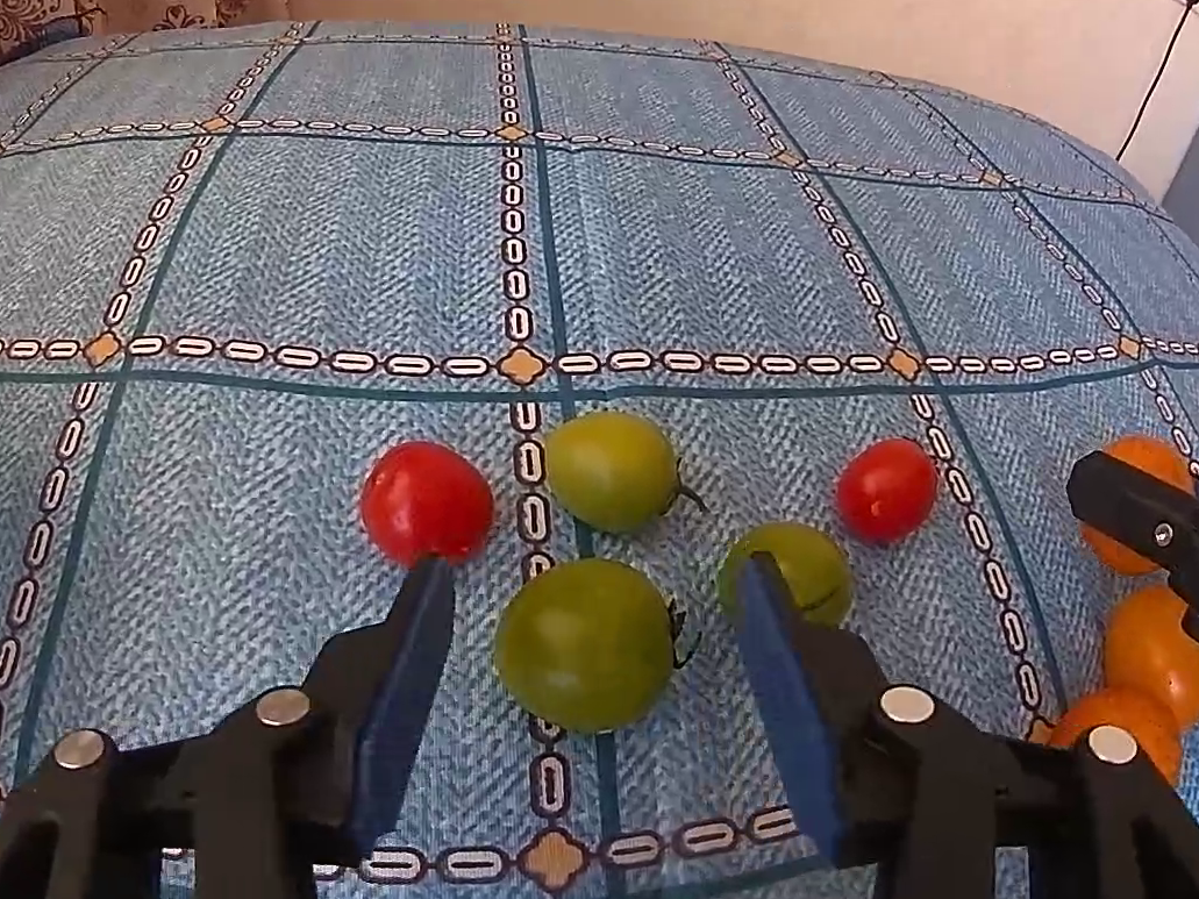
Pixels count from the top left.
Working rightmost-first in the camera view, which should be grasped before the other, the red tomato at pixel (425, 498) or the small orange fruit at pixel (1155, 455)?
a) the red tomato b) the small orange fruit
b
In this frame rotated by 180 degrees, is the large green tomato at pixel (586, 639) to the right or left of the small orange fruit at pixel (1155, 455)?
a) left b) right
b
